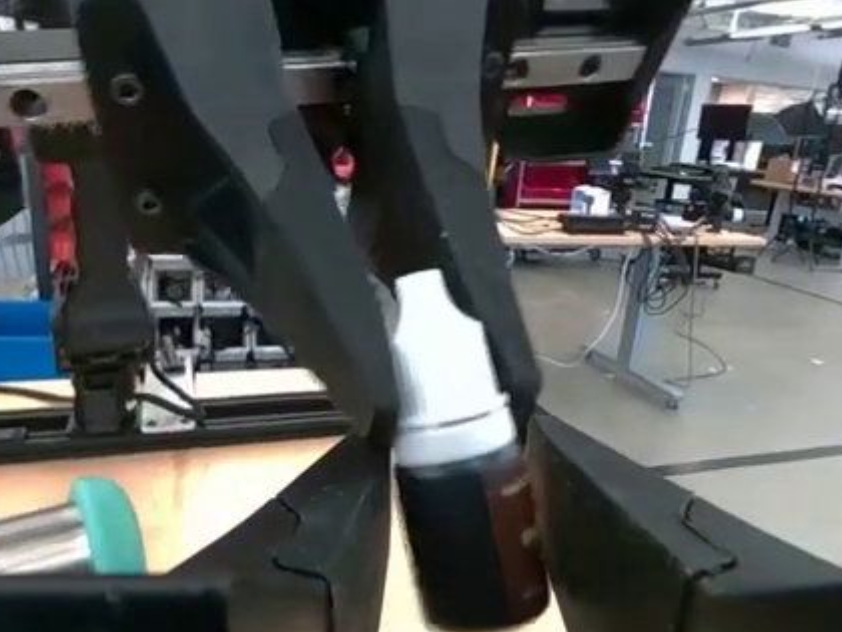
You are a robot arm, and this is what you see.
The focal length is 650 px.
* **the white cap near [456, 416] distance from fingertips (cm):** 2.3
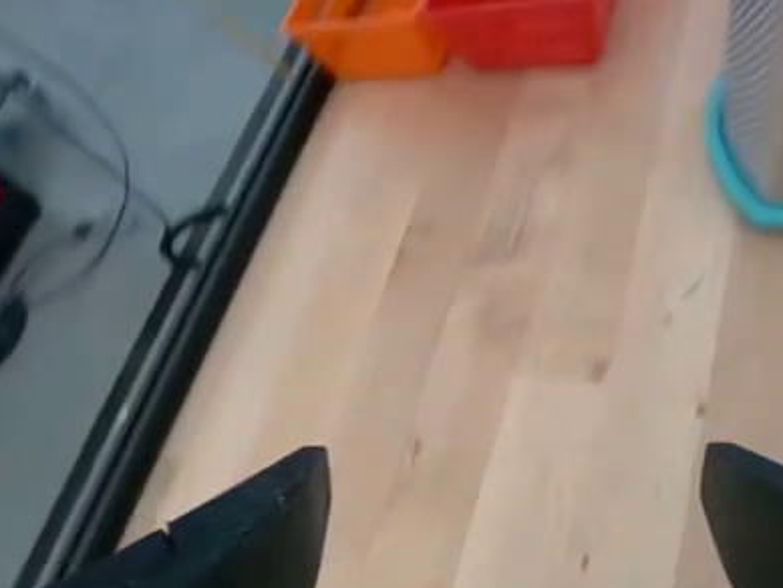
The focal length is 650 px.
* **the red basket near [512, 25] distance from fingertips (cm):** 35.3
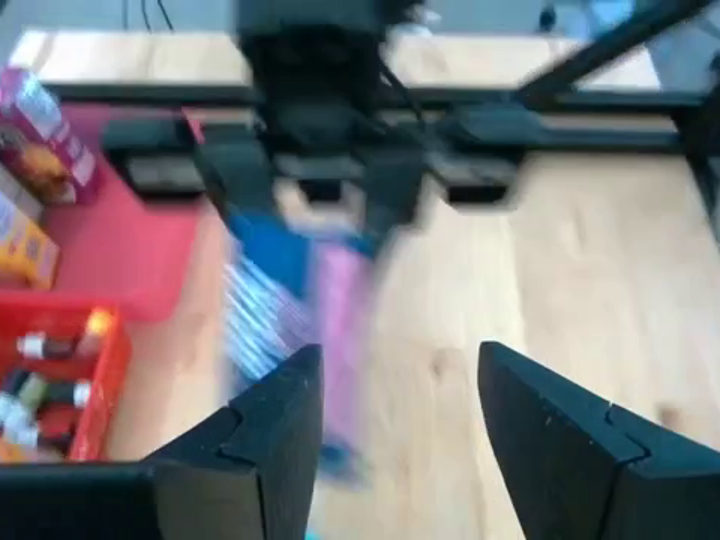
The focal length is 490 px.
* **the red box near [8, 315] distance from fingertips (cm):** 37.4
